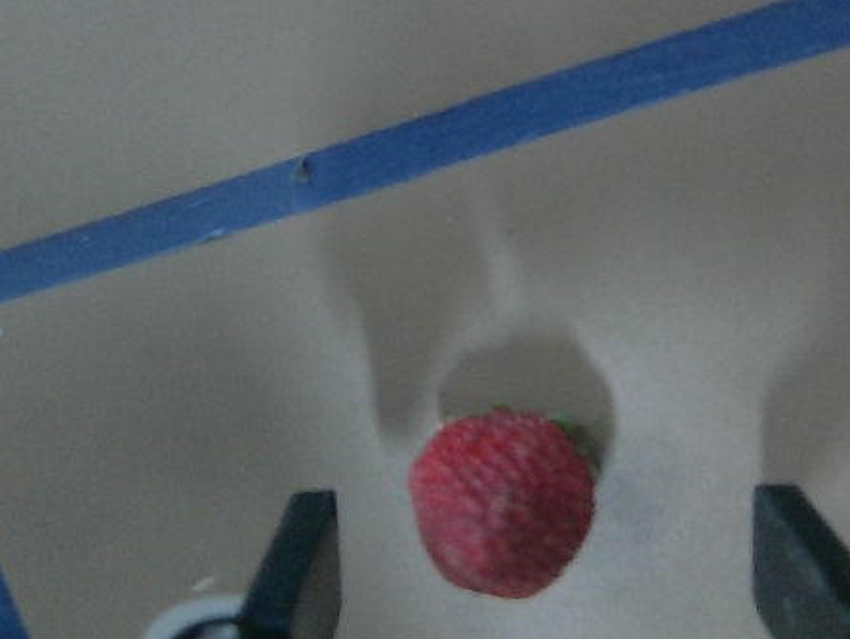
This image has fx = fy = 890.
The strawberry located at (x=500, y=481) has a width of 3.2 cm.
